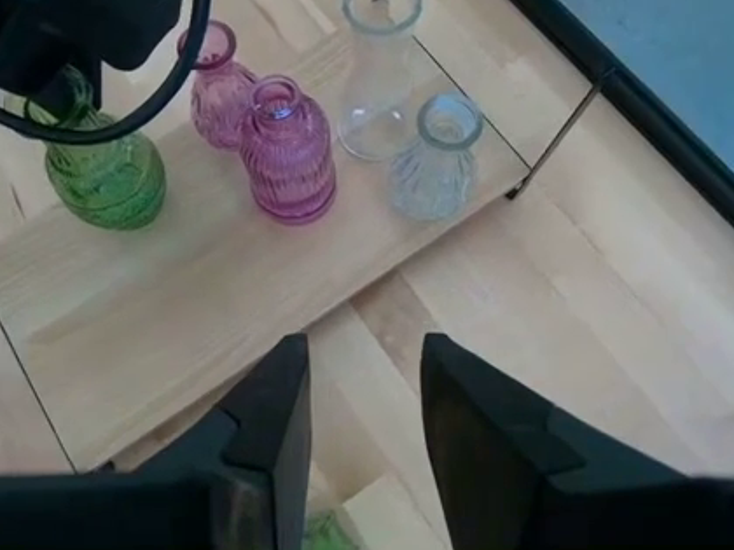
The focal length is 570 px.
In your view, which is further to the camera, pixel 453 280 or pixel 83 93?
pixel 453 280

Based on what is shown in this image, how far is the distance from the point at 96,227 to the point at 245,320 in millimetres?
127

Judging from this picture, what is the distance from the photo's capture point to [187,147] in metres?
0.45

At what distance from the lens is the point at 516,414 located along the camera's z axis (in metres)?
0.08

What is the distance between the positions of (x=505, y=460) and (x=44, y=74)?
279 mm

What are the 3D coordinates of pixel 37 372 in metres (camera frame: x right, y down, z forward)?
(-0.244, 0.073, 0.396)

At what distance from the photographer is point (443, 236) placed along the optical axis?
481 millimetres

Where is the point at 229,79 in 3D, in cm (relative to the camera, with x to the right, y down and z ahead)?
(-9.3, -13.2, 37.3)

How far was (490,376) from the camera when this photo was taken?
89 mm

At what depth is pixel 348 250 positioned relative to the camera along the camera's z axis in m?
0.43

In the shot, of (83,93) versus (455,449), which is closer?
(455,449)

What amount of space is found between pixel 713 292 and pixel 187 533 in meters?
0.52

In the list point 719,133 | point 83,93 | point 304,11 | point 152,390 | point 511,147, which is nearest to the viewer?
point 83,93

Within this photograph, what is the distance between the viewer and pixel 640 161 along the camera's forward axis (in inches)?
19.82

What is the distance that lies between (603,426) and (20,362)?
440 mm

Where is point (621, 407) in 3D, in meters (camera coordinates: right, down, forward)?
(0.190, 0.100, 0.451)

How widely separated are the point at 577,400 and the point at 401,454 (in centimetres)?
14.1

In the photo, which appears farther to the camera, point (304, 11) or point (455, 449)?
point (304, 11)

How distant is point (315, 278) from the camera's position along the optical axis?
0.42 m

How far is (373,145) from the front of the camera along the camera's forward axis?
452 millimetres

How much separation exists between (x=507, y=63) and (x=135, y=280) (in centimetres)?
37.4

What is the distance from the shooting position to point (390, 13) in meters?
0.32

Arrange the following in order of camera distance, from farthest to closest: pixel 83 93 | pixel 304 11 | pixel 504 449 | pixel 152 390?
1. pixel 304 11
2. pixel 152 390
3. pixel 83 93
4. pixel 504 449
